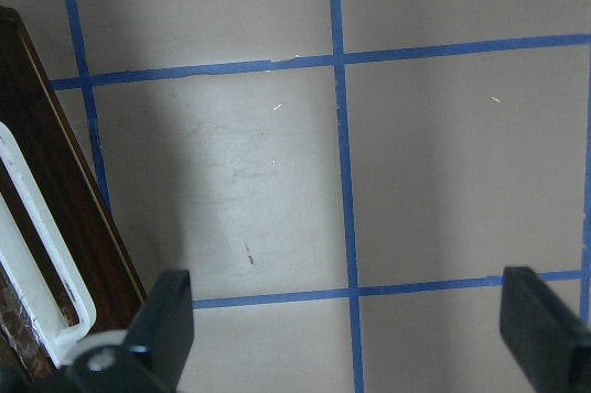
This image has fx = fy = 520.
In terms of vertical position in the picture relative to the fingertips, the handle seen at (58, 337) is further down.
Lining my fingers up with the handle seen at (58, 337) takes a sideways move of 18.5cm left.
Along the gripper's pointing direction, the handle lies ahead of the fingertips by 16.5cm.
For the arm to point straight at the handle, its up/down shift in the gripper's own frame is 12.4cm down.
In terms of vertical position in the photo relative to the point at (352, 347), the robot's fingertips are further up.
